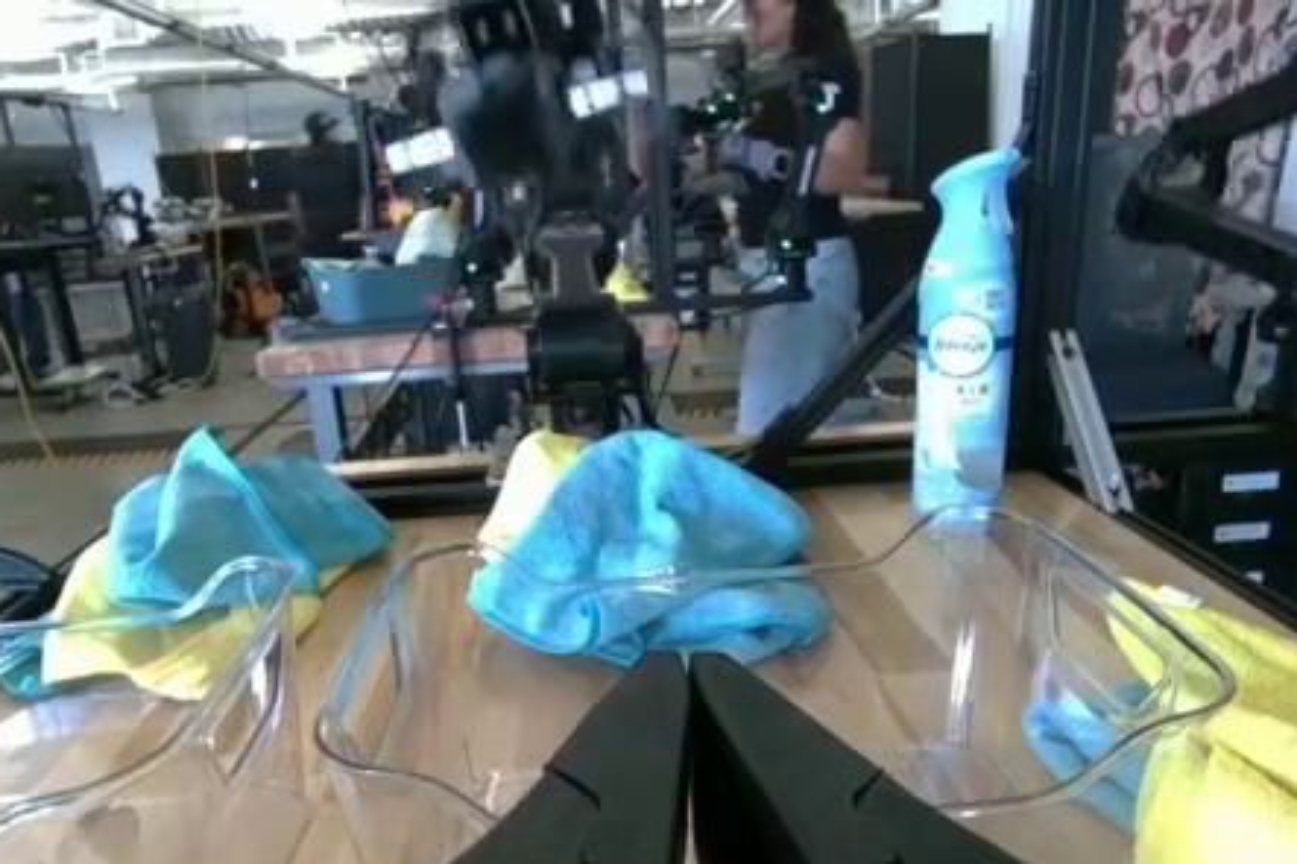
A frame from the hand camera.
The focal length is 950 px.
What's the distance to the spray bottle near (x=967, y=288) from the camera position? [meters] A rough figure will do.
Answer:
0.60 m
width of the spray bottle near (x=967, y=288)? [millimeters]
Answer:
56 mm
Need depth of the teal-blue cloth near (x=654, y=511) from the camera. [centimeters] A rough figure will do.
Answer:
57 cm
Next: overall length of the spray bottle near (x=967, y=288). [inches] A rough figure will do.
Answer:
9 in
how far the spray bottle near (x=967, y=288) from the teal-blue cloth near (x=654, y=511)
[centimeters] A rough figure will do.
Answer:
25 cm
